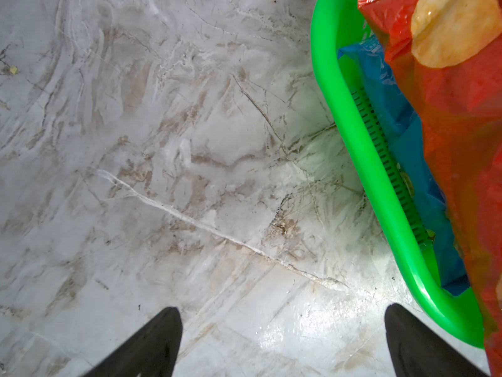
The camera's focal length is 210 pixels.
How far off is the green basket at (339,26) from whoever took this picture? Round it.
It's 15cm away.
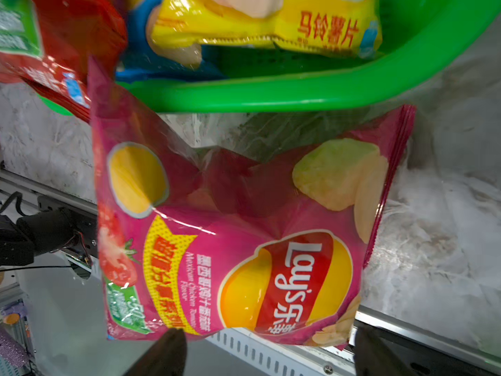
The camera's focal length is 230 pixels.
How far off is the green basket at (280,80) from whoever took this picture? Round it.
It's 13cm away.
